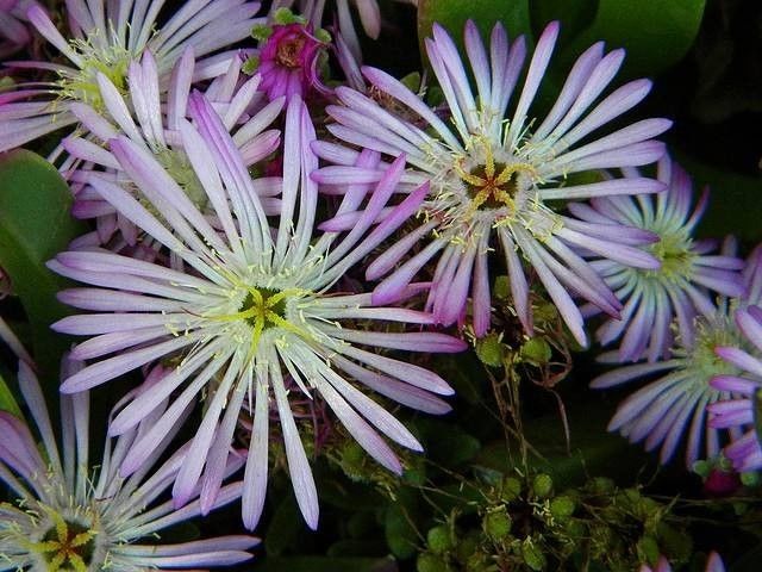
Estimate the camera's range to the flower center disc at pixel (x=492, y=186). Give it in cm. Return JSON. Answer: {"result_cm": 16}
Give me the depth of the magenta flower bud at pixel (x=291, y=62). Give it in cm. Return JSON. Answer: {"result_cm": 16}
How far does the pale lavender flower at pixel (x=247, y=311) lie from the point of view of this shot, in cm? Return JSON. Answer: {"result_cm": 16}
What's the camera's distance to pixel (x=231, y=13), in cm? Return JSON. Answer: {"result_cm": 17}
